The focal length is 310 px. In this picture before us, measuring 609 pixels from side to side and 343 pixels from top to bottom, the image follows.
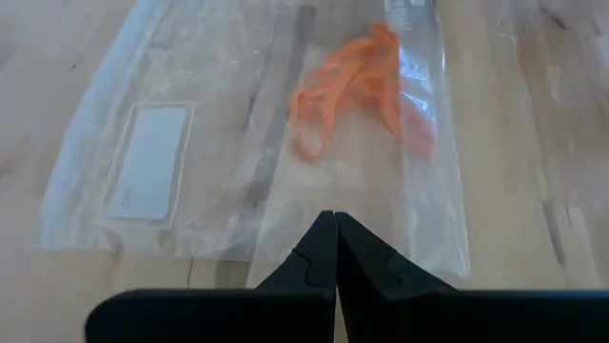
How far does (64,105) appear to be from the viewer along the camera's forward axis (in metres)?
0.13

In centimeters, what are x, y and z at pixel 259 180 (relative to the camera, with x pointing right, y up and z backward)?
(-1.9, -0.2, -12.3)

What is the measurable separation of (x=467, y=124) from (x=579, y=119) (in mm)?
65

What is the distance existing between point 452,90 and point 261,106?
0.10m

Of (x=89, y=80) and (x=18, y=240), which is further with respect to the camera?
(x=89, y=80)

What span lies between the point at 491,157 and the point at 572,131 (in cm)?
5.3

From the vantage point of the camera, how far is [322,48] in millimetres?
162

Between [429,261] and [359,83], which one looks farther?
[359,83]

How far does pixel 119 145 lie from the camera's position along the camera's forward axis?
124mm

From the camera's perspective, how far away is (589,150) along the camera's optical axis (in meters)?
0.15

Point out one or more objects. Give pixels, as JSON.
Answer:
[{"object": "clear zip bag", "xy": [190, 143]}]

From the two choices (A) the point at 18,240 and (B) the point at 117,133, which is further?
(B) the point at 117,133

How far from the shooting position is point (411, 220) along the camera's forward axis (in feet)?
0.40

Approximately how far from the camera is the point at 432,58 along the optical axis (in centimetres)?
16.8

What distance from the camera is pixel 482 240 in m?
0.12

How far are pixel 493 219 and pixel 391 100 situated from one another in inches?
2.73

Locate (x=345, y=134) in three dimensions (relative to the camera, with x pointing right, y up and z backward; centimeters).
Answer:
(1.7, 1.8, -13.8)

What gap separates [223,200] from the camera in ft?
0.39
